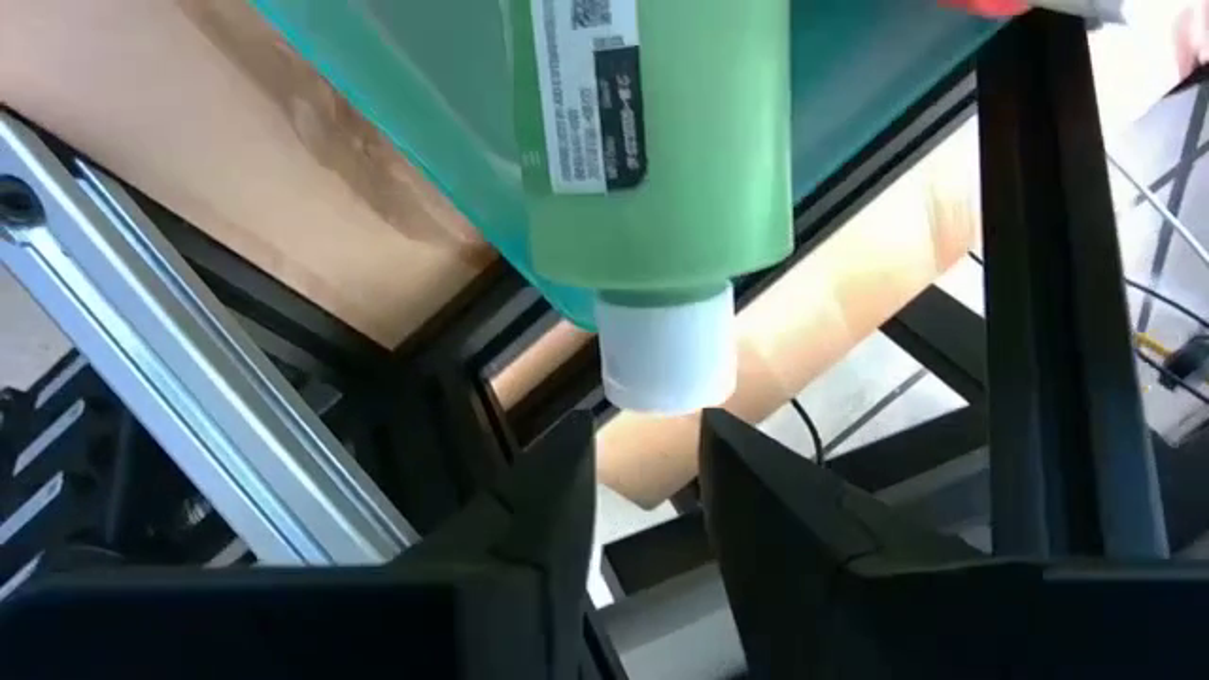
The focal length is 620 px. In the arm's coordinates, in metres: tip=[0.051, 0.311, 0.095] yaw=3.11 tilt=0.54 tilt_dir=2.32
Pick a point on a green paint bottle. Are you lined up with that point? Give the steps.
Green paint bottle: pixel (650, 131)
Where the gripper would land: (637, 403)
Offset right in the image ≈ 0.005 m
Offset up in the image ≈ 0.048 m
Image right, in the arm's axes = (cos(yaw), sin(yaw)) = (cos(3.11), sin(3.11)) = (-1.000, 0.032)
Image up, in the arm's axes = (-sin(yaw), cos(yaw)) = (-0.032, -1.000)
Move = offset right × image right + offset up × image up = 0.005 × (-1.000, 0.032) + 0.048 × (-0.032, -1.000) = (-0.007, -0.048) m
Goal = tip + move = (0.051, 0.311) + (-0.007, -0.048) = (0.044, 0.263) m
Length of the move = √((-0.007)² + (-0.048)²) = 0.049 m
Lined up (within 0.02 m)? 0.049 ≥ 0.02, so no
